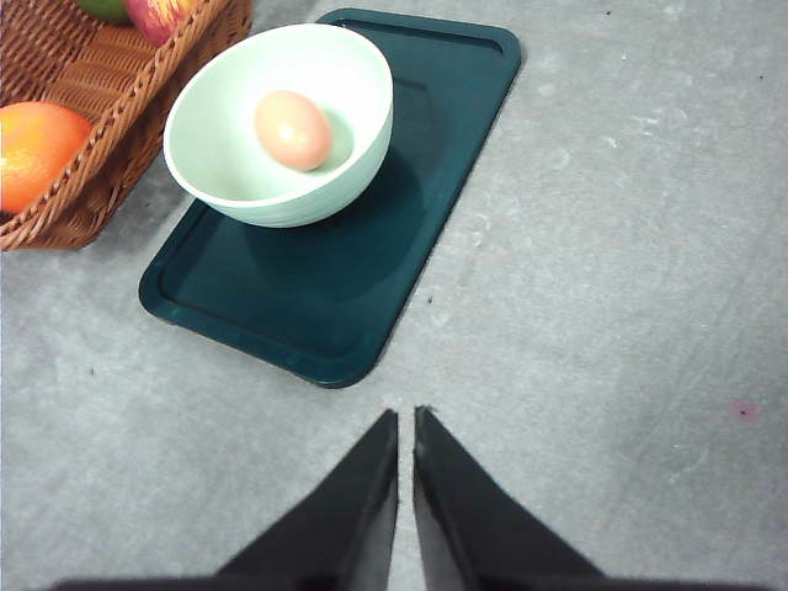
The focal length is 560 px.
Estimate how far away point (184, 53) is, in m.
0.362
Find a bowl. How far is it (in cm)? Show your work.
Pixel: (214, 154)
Endpoints: (165, 125), (390, 125)
Apparent size = 390 - 165 = 225 px
Real size ~ 12.4 cm
Distance = focal length * real size / apparent size = 560 * 12.4 / 225 = 30.9 cm
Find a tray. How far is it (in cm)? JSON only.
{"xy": [310, 298], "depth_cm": 32.0}
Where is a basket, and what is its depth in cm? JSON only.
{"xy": [78, 62], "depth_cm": 45.3}
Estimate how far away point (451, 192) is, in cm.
33.0
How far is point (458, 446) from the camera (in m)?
0.104
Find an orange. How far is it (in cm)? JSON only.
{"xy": [42, 134], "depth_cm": 33.9}
